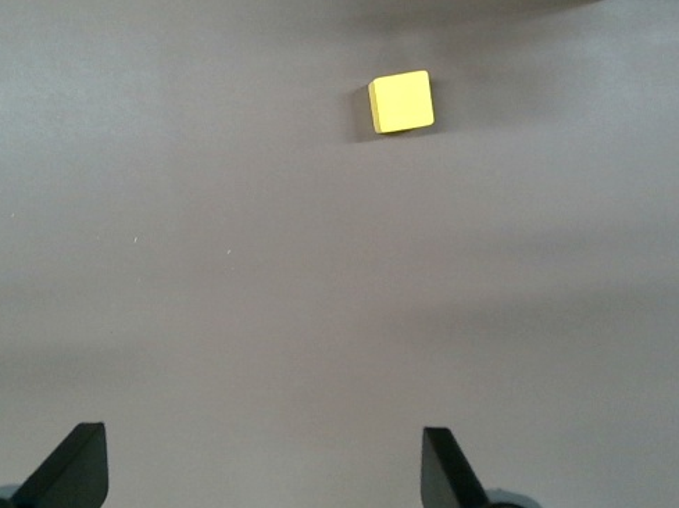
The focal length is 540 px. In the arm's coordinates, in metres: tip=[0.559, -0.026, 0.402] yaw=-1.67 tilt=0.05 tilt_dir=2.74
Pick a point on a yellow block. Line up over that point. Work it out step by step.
Yellow block: at (401, 96)
Where the gripper would land: (296, 239)
Offset right in the image ≈ 0.100 m
Offset up in the image ≈ 0.139 m
Image right, in the arm's axes = (cos(yaw), sin(yaw)) = (cos(-1.67), sin(-1.67)) = (-0.099, -0.995)
Image up, in the arm's axes = (-sin(yaw), cos(yaw)) = (0.995, -0.099)
Move = offset right × image right + offset up × image up = 0.100 × (-0.099, -0.995) + 0.139 × (0.995, -0.099) = (0.128, -0.113) m
Target = tip + move = (0.559, -0.026) + (0.128, -0.113) = (0.687, -0.139) m
Distance to move = √(0.128² + (-0.113)²) = 0.171 m
Lined up already (within 0.02 m)? 0.171 ≥ 0.02, so no
